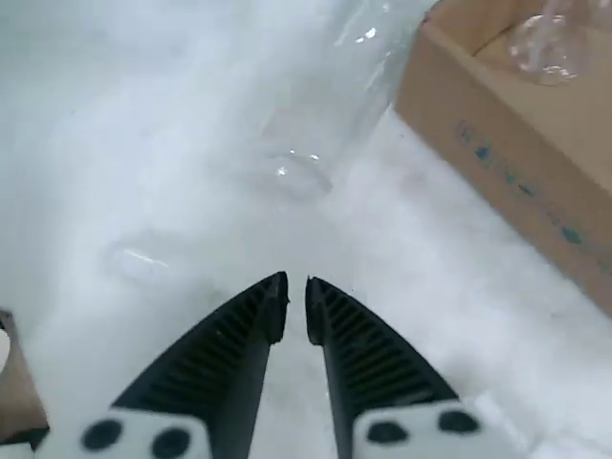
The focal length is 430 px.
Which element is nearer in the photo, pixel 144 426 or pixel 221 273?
pixel 144 426

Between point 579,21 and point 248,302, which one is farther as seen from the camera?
point 579,21

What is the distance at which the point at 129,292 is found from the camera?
0.175 meters

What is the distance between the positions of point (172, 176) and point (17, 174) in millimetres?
69

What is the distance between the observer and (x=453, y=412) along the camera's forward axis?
8.0 cm

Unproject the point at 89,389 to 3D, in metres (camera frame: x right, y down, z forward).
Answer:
(-0.087, 0.061, 0.165)

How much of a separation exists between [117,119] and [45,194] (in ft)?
0.150

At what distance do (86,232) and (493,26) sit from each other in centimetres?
20.5

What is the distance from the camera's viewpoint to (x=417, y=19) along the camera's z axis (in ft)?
0.682

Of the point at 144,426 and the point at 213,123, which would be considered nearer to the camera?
the point at 144,426

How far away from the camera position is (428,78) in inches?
6.17

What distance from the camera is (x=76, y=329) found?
173 mm

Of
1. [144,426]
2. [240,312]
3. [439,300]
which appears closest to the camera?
[144,426]

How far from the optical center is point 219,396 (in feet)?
0.284

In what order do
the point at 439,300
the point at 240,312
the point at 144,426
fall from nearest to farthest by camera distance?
the point at 144,426 → the point at 240,312 → the point at 439,300

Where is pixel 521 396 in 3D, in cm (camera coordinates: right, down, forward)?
(7.4, 6.0, 15.6)

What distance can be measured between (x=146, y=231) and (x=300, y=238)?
0.065m

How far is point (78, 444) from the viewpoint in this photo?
0.235ft

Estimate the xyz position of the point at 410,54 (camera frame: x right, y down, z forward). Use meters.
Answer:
(0.035, -0.065, 0.160)

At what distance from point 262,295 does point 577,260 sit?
0.113 metres

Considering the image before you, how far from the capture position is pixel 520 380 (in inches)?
6.18

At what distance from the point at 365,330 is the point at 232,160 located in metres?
0.110

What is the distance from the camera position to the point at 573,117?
0.189m
